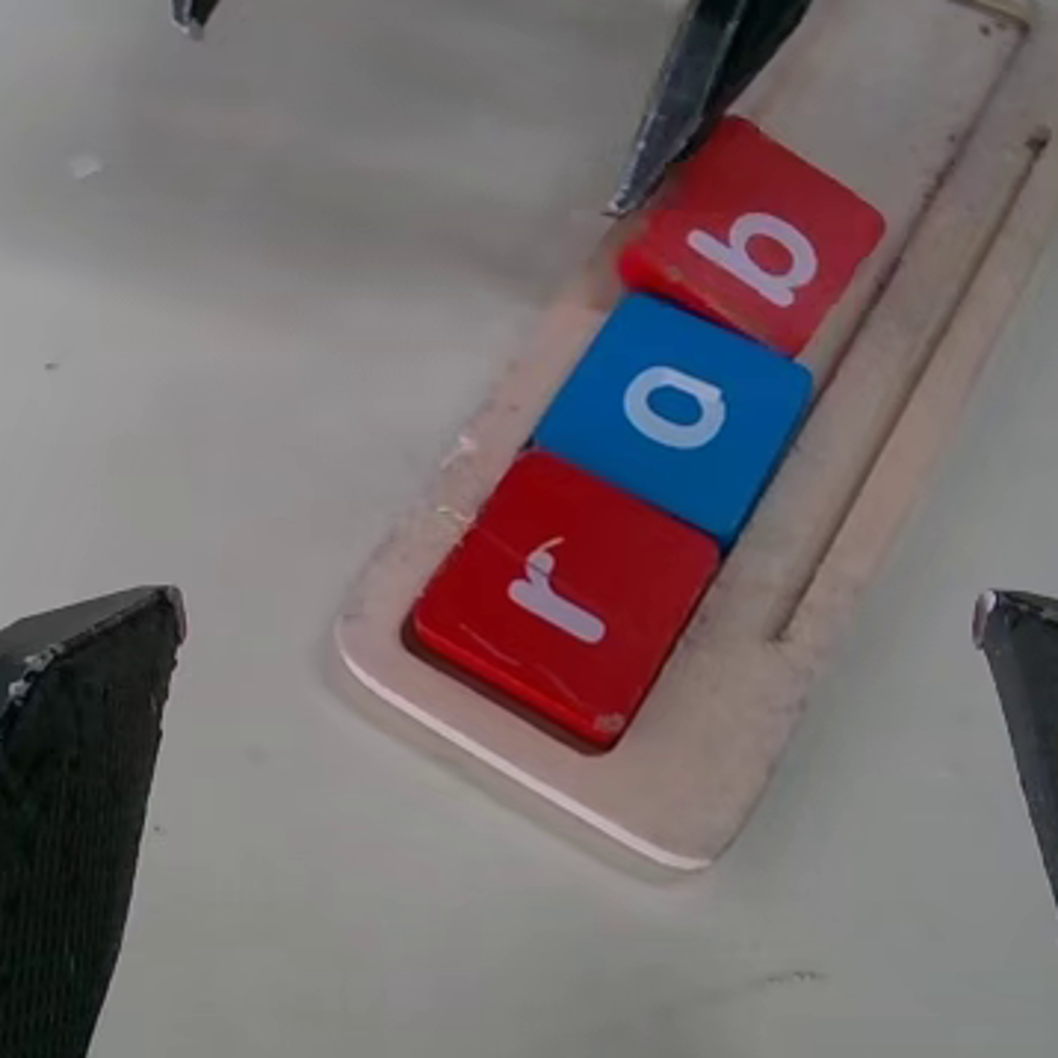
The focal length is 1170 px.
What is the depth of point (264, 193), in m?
0.194
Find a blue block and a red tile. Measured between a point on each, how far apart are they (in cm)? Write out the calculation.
Blue block: pixel (675, 409), depth ≈ 16.6 cm
Red tile: pixel (571, 586), depth ≈ 15.4 cm
Gap across the image ≈ 2.9 cm
Depth gap = 16.6 - 15.4 = 1.2 cm
Straight-line distance = √(gap across the image² + depth gap²) = √(2.9² + 1.2²) = 3.1 cm
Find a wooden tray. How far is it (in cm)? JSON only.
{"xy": [953, 84], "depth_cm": 19.8}
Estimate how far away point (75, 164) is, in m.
0.198
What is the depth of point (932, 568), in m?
0.162
